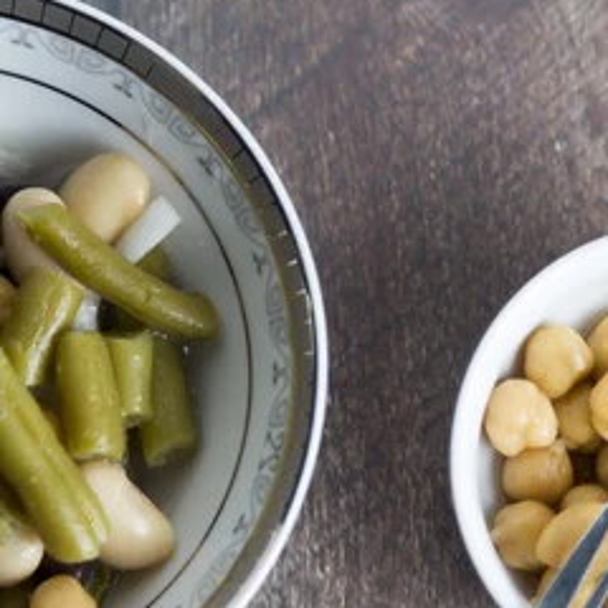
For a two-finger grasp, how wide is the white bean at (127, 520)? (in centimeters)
1.2 cm.
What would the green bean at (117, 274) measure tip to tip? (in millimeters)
38 mm.
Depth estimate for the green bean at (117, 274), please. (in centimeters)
39.2 cm.
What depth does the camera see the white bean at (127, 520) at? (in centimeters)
39.0 cm.
